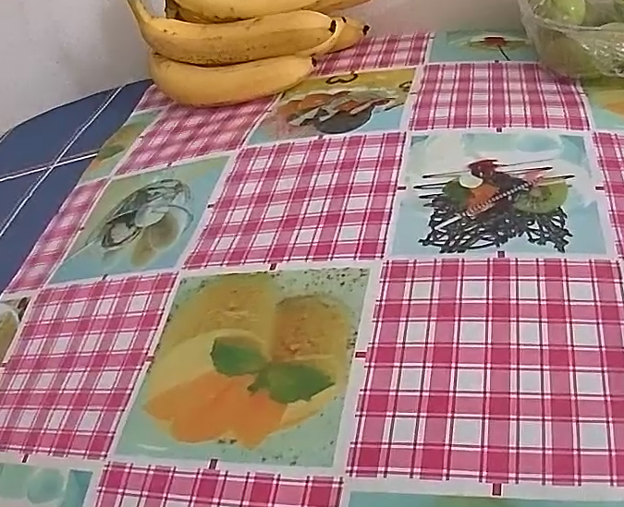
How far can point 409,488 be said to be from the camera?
0.20m

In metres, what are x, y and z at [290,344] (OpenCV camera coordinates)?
(-0.011, 0.045, 0.277)

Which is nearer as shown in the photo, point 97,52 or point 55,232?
point 55,232

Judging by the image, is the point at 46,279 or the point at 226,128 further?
the point at 226,128

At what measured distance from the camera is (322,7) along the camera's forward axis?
50.4cm

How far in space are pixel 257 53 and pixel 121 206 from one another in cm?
17.3

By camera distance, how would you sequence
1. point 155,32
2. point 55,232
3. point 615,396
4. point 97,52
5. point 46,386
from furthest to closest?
point 97,52, point 155,32, point 55,232, point 46,386, point 615,396

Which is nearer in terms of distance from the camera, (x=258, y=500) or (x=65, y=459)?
(x=258, y=500)

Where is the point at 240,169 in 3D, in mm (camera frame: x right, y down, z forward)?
(-52, -62, 410)

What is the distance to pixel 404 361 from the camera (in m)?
0.25

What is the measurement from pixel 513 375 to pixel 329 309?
0.324 ft

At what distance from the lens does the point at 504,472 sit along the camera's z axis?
0.20 m

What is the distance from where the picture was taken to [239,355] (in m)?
0.28

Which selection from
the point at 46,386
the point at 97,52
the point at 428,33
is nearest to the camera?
the point at 46,386

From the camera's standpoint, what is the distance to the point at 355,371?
0.26 meters

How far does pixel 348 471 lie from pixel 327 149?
242 mm

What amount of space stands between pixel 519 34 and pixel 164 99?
0.35m

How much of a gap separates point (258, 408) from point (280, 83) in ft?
1.04

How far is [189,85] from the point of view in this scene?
1.659 ft

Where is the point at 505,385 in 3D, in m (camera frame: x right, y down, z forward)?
(0.083, 0.055, 0.229)

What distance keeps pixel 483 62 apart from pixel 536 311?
29.1cm

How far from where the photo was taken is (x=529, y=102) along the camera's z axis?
0.39 m

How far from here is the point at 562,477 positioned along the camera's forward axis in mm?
190
